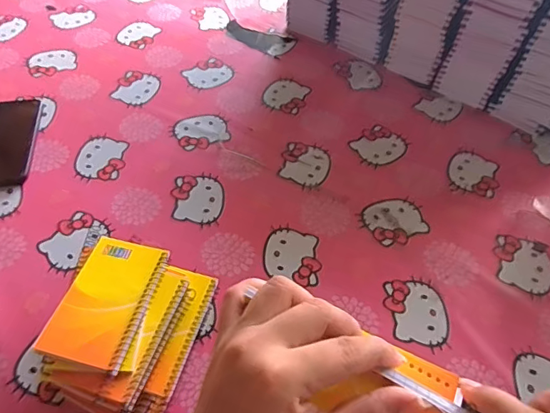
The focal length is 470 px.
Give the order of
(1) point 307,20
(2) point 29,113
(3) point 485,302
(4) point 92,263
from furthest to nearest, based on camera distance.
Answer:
1. (1) point 307,20
2. (2) point 29,113
3. (3) point 485,302
4. (4) point 92,263

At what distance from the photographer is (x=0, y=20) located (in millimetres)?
876

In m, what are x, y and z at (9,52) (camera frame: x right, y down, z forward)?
(-0.475, -0.276, 0.825)

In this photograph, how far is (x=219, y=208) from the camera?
0.65 meters

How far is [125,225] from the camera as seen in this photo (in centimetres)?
62.4

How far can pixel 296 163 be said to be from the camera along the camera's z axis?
703 mm

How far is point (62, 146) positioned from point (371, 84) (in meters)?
0.52

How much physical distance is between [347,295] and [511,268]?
22.2 centimetres

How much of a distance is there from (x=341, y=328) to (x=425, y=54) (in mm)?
657

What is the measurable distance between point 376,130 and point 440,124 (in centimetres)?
11.0

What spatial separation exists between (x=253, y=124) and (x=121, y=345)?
41.0cm

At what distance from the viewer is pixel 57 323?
0.46m

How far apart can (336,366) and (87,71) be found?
2.456 ft

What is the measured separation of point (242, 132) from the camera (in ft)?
2.41

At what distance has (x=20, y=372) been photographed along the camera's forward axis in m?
0.51

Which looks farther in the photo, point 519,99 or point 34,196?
point 519,99

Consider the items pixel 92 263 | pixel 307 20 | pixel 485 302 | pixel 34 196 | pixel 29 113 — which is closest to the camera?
pixel 92 263

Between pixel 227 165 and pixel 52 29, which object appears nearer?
pixel 227 165

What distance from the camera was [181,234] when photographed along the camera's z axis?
61.7 centimetres

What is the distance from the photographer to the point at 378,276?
598 millimetres

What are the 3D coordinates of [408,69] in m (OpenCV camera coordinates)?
(0.235, -0.243, 0.817)

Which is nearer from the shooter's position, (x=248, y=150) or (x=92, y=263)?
(x=92, y=263)

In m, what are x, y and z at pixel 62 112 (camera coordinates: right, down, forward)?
(-0.341, -0.152, 0.743)
